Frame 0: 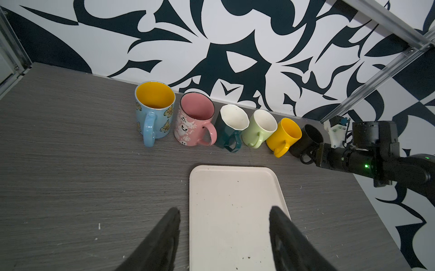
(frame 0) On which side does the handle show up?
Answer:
Left.
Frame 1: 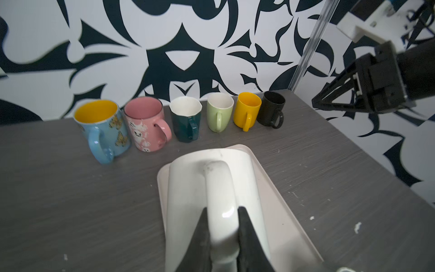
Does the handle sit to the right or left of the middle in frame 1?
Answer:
Left.
